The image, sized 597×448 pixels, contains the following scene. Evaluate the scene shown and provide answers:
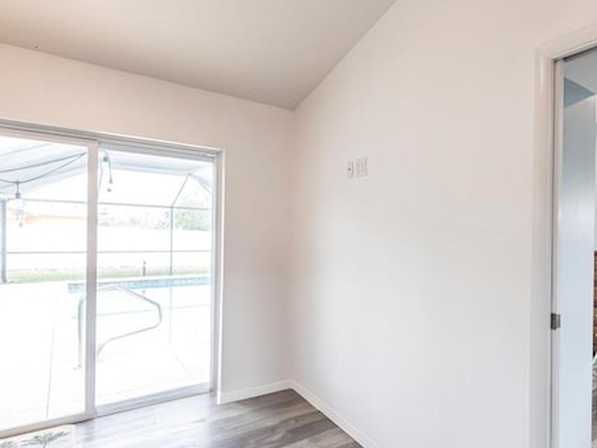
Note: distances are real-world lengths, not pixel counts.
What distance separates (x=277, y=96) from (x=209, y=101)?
22.2 inches

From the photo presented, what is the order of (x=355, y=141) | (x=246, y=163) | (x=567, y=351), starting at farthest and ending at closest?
(x=246, y=163)
(x=355, y=141)
(x=567, y=351)

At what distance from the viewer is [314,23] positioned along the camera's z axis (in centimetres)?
244

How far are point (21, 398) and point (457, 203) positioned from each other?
11.1 feet

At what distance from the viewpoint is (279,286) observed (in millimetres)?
3424

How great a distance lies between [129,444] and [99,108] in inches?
92.8

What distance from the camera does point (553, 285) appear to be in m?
1.38

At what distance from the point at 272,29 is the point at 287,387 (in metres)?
2.97

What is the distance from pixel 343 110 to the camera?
9.06ft

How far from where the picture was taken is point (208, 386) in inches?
132

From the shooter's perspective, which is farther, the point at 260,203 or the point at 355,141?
the point at 260,203

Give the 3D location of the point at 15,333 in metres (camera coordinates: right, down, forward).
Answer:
(-2.04, 0.81, 2.90)

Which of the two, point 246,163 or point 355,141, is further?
point 246,163

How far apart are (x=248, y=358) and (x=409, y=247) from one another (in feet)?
6.44

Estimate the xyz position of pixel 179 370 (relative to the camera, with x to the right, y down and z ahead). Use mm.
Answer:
(-1096, 1392, 3500)

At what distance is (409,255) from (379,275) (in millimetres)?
327

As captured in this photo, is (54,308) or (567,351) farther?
(54,308)

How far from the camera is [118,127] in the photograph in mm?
2900

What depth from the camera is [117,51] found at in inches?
105

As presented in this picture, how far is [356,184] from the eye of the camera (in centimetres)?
257

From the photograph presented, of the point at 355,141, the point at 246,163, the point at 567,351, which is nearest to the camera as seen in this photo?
the point at 567,351

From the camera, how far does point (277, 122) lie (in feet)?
11.3

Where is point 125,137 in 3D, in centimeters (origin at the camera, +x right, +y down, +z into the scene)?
(-128, -64, 297)
